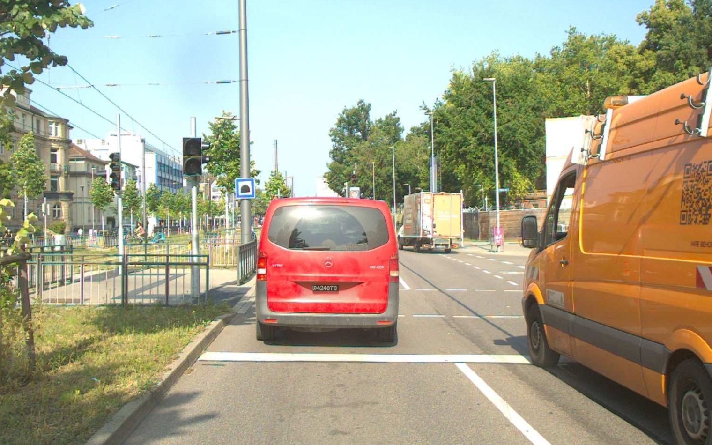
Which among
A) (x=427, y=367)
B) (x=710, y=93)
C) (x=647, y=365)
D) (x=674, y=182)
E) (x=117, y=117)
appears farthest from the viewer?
(x=117, y=117)

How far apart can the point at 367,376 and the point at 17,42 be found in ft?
14.8

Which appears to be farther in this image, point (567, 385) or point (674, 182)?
point (567, 385)

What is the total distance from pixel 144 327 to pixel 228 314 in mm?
2227

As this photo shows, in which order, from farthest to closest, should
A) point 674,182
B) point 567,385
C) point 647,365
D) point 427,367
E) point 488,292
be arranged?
point 488,292, point 427,367, point 567,385, point 647,365, point 674,182

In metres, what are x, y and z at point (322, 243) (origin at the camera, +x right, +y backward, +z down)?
(-0.41, -9.10, 0.25)

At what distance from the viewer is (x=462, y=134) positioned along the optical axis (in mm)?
70821

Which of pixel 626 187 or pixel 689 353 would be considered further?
pixel 626 187

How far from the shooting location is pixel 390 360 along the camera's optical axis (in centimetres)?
872

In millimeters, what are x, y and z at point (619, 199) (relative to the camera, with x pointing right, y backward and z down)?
(2214, -6428, -182)

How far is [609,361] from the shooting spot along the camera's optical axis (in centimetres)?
661

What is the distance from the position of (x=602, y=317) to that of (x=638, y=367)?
0.79 metres

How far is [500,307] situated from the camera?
47.3ft

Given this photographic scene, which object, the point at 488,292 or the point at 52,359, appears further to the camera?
the point at 488,292

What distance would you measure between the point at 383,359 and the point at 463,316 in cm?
447

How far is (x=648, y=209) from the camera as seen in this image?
583 cm

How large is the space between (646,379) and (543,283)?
8.59 feet

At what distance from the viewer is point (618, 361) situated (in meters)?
6.39

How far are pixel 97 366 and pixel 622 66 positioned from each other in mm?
76835

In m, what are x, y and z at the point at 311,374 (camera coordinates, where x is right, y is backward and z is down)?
(-0.46, -7.82, 1.49)

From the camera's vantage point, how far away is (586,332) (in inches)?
273

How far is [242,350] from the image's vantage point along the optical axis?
924 centimetres

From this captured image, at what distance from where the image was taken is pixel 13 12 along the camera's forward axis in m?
6.16
